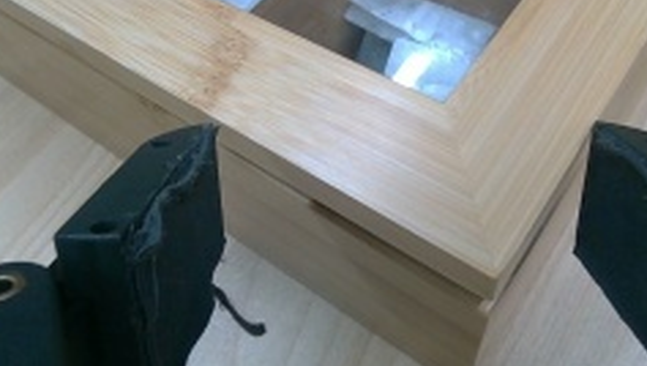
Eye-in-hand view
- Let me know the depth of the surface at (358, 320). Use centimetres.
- around 17.5 centimeters
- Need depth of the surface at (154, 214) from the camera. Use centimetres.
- around 8.0 centimeters
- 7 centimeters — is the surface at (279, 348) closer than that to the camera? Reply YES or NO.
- NO
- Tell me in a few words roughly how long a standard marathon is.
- About 42 kilometres
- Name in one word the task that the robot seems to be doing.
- Grasping
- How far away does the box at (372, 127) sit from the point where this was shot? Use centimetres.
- around 10.6 centimeters
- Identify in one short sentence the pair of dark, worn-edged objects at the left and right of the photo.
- They are the fingers of a gripper.
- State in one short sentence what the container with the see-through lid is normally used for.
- It is normally used for storing small items.
